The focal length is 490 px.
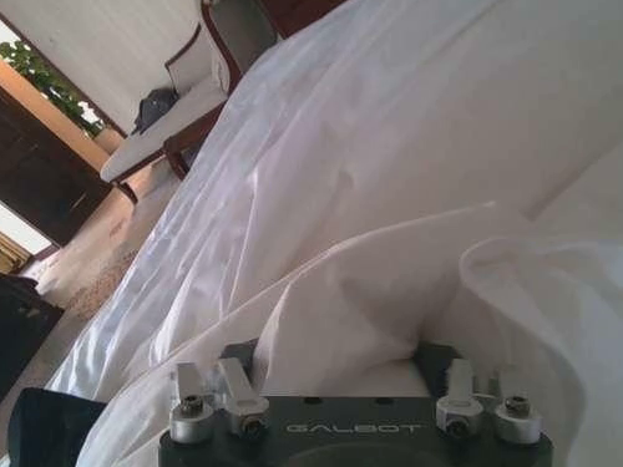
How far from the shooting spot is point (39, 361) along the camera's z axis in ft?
9.367

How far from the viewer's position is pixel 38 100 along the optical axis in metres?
4.639

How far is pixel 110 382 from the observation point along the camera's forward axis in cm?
69.2

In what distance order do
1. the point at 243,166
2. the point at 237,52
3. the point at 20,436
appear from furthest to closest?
the point at 237,52
the point at 243,166
the point at 20,436

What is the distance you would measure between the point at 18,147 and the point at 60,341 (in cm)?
239.3

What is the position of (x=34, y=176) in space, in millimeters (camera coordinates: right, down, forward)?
(-2533, -524, 4456)

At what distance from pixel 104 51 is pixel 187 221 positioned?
3387mm

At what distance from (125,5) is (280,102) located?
3023mm

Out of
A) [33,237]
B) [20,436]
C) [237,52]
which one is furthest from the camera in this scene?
[33,237]

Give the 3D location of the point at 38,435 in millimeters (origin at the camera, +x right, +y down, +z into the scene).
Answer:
(-336, 249, 592)

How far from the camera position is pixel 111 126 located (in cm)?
427.3

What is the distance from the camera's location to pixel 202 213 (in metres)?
0.934

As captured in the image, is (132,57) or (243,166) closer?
(243,166)

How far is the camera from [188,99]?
345.6cm

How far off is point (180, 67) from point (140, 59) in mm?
370

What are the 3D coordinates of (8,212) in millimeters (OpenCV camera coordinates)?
(-2651, -185, 4252)

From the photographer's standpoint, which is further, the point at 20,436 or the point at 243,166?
the point at 243,166

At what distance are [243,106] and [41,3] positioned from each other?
3.208m

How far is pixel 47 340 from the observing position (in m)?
3.042

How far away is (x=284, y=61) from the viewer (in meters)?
1.305

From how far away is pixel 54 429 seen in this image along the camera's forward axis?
602 mm

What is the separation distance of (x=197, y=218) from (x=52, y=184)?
4.271 m

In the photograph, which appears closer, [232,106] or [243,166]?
[243,166]
